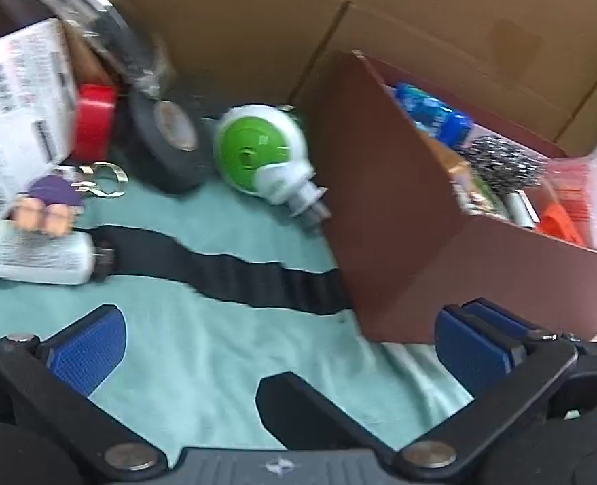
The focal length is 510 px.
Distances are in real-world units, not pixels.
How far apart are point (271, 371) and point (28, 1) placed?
0.25 metres

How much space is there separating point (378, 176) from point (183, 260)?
12.6cm

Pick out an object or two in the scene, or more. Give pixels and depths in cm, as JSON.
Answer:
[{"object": "black strap", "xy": [219, 267], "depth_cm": 27.5}, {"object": "green-and-white gadget", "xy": [263, 150], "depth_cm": 31.3}, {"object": "steel scourer", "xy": [507, 160], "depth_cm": 31.7}, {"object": "dark red box", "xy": [429, 243], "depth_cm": 25.4}, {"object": "black tape roll", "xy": [171, 133], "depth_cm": 29.3}, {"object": "red cap", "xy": [96, 119], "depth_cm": 25.5}]

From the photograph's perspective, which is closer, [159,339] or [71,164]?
[159,339]

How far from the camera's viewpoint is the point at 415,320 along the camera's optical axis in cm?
28.9

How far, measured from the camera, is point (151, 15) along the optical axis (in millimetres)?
307

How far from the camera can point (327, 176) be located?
1.161ft

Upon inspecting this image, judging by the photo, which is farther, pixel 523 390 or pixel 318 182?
pixel 318 182

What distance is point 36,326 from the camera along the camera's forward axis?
0.627ft

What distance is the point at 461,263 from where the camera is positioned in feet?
0.85

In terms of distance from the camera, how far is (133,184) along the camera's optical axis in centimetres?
28.2

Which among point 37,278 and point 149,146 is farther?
point 149,146

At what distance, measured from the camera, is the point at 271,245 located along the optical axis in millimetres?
313

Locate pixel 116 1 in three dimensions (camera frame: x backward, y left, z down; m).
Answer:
(-0.266, 0.110, -0.144)

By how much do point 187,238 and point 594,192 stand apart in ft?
1.18

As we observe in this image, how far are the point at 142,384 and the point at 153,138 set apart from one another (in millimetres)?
142

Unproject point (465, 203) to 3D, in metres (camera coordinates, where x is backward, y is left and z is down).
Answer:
(-0.237, -0.081, -0.018)

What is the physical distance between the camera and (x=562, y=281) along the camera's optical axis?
30.5 cm
